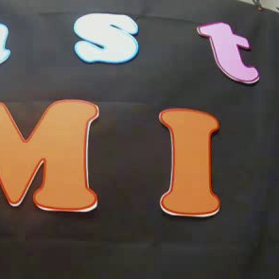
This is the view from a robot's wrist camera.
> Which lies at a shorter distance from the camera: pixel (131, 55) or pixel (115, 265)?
pixel (115, 265)
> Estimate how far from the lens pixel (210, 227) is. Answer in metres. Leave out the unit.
0.762
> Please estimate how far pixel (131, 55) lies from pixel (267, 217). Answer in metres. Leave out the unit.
0.643
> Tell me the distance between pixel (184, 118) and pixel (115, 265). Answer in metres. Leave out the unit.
0.479
